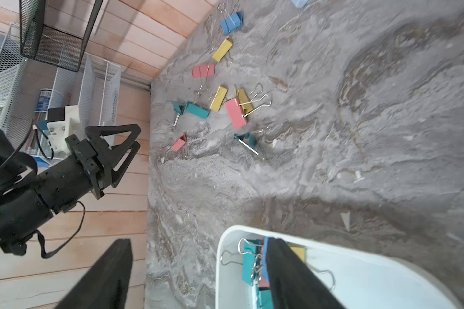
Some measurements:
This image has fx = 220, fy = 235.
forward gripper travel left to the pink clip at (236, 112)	31.5 cm
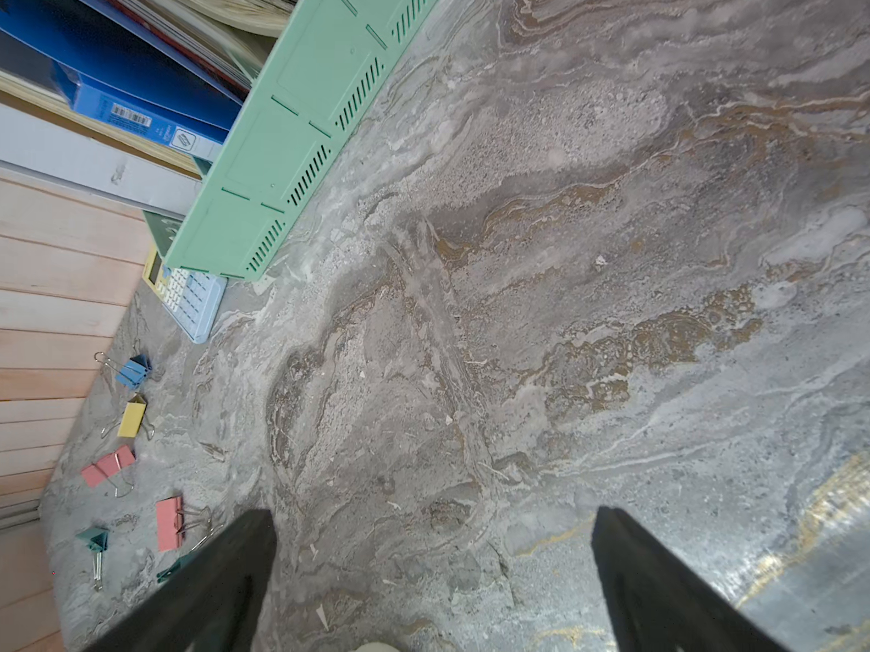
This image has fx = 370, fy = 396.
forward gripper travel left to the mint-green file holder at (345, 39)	27.2 cm
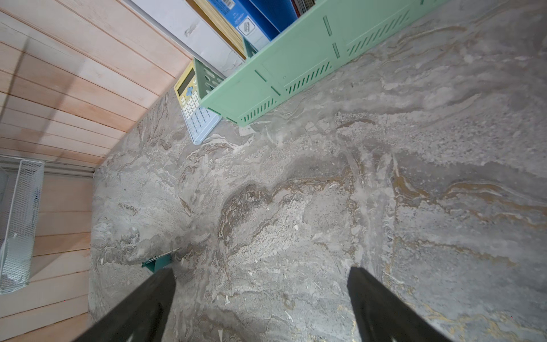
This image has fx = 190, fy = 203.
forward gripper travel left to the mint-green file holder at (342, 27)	16.6 cm
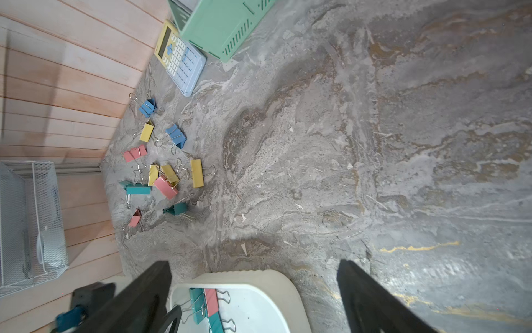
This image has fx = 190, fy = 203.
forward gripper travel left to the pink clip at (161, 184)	28.6 cm
